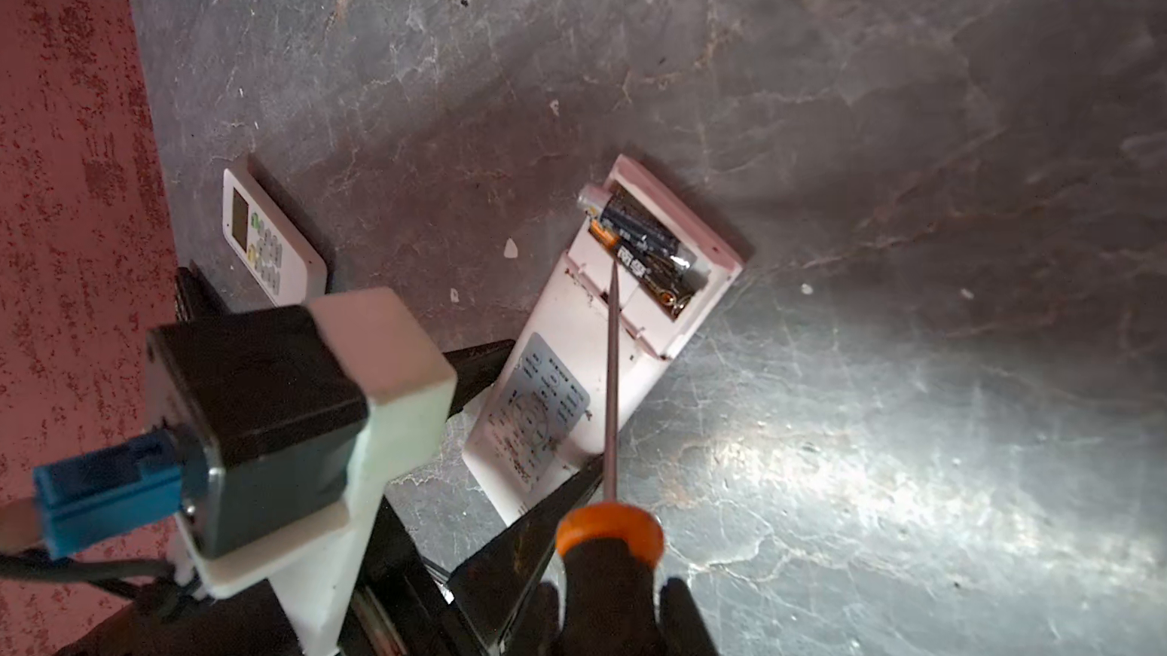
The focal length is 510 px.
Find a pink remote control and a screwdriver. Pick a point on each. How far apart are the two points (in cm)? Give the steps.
Pink remote control: at (569, 327), depth ≈ 18.6 cm
Screwdriver: at (609, 529), depth ≈ 9.0 cm
Offset across the image ≈ 3.5 cm
Depth offset = 18.6 - 9.0 = 9.6 cm
Total distance = √(offset across the image² + depth offset²) = √(3.5² + 9.6²) = 10.2 cm
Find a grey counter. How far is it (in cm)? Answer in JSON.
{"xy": [982, 235], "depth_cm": 12.3}
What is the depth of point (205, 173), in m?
0.44
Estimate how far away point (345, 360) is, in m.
0.10
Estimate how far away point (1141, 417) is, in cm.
11.1
